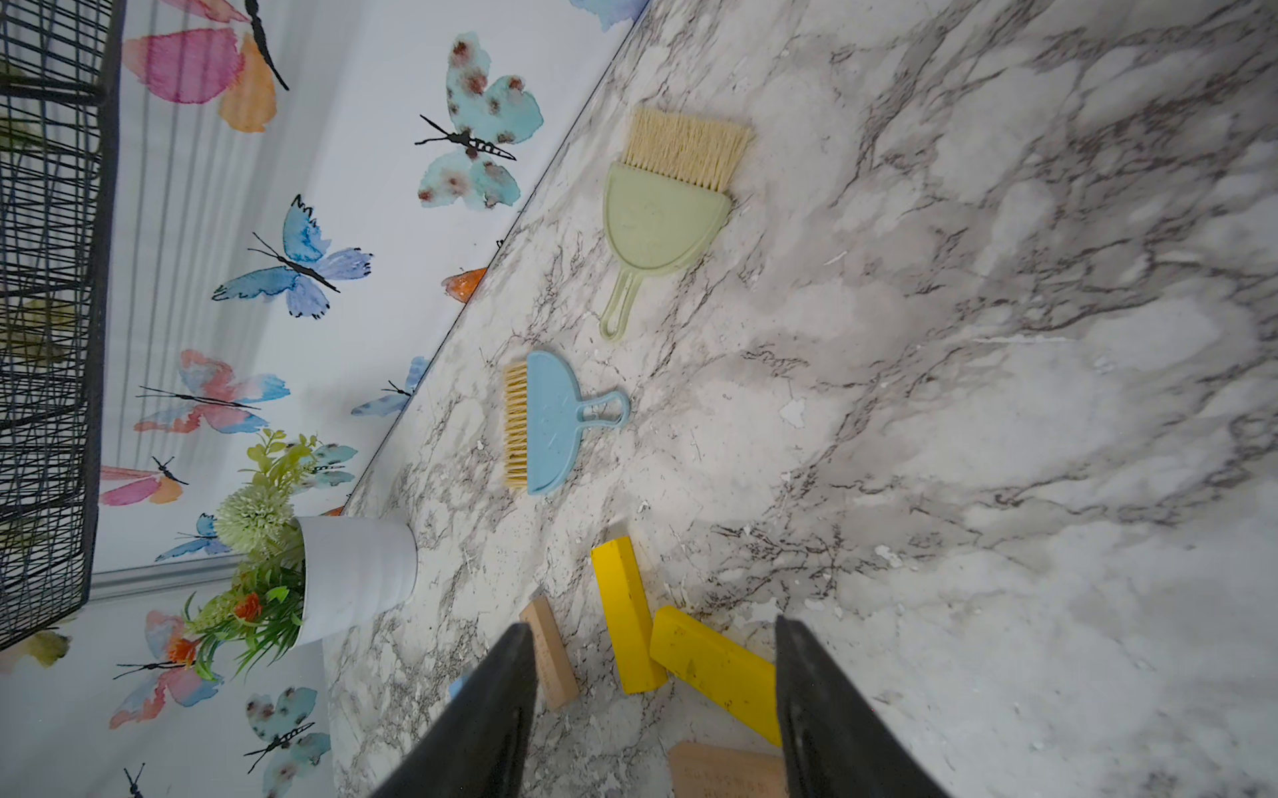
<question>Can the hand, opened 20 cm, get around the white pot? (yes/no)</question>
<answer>yes</answer>
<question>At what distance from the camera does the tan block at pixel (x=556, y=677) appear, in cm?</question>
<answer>The depth at the tan block at pixel (x=556, y=677) is 34.7 cm.</answer>
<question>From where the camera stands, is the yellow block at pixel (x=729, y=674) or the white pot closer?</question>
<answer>Of the two, the yellow block at pixel (x=729, y=674) and the white pot, the one nearest the camera is the yellow block.</answer>
